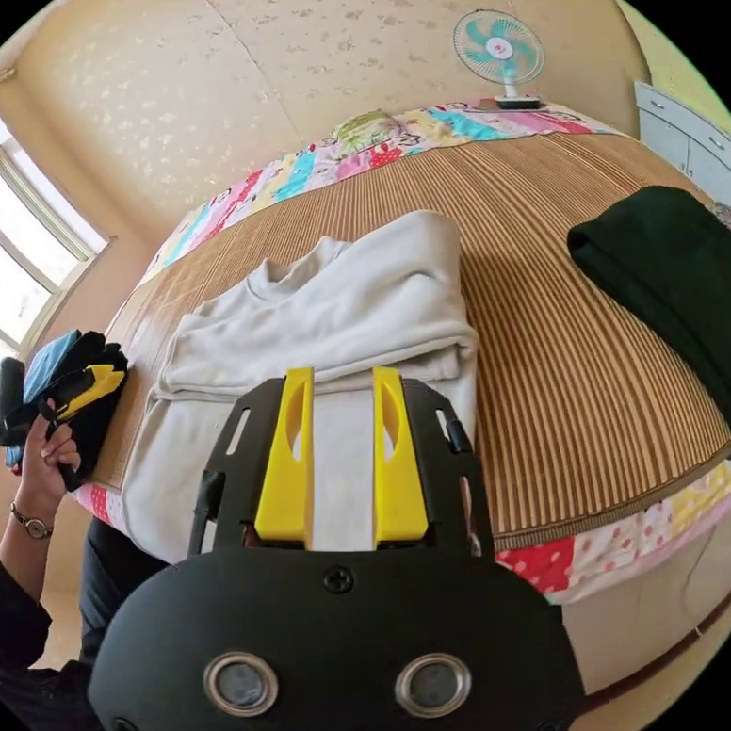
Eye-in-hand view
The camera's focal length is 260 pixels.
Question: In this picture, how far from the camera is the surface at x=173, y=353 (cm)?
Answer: roughly 38.4 centimetres

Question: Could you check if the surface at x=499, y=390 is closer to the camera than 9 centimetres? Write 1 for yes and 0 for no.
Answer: 0

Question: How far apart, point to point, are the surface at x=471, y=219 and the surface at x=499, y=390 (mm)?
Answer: roughly 307 millimetres

